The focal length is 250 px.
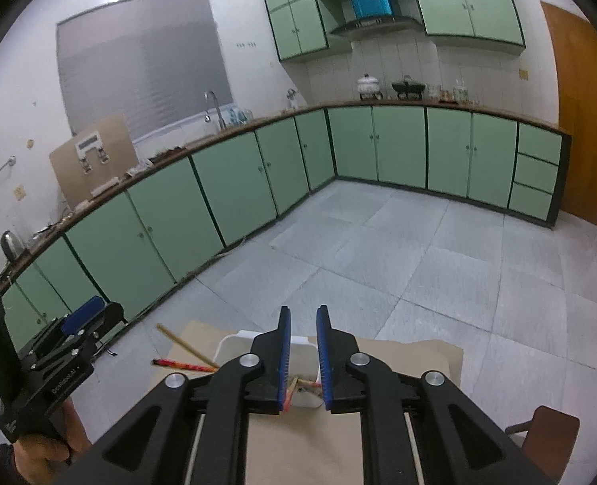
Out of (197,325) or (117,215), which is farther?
(117,215)

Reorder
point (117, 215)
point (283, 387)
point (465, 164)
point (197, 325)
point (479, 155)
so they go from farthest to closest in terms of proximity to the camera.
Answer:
1. point (465, 164)
2. point (479, 155)
3. point (117, 215)
4. point (197, 325)
5. point (283, 387)

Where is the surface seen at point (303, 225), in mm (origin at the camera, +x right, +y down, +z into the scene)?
(40, -124, 1817)

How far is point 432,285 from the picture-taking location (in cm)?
110.0

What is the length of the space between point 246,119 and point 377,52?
1472mm

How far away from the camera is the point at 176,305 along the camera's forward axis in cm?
135.5

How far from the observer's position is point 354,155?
7.051 ft

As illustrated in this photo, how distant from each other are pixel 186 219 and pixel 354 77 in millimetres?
2170

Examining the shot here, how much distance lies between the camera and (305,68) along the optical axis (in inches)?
93.72

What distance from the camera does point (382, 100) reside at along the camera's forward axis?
1.71m

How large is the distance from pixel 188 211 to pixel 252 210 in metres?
0.50

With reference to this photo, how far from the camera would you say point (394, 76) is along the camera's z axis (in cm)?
184.9

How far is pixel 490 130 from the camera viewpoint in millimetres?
1178

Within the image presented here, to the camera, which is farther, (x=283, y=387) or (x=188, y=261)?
(x=188, y=261)

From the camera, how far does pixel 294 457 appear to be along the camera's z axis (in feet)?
0.86

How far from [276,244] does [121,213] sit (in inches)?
40.65

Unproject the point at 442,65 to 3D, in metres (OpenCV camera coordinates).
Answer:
(1.269, -1.602, 1.465)

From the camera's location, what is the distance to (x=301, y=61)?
7.294ft

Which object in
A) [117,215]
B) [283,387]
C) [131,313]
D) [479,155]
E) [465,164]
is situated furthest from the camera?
[465,164]

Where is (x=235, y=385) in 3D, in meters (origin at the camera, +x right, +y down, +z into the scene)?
(-0.020, 0.044, 0.064)

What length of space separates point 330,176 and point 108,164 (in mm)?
1933

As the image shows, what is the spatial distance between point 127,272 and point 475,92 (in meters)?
2.96

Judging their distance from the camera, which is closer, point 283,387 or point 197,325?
point 283,387
